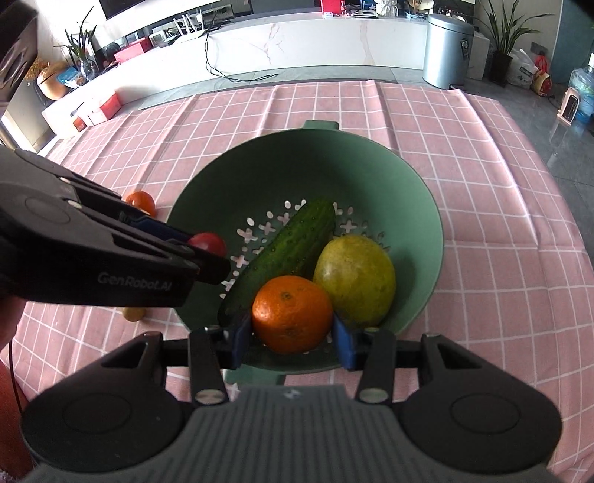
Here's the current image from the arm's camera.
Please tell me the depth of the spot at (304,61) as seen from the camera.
Around 132.8 cm.
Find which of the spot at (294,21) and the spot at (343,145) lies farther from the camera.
The spot at (294,21).
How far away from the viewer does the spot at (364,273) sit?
Around 17.2 cm.
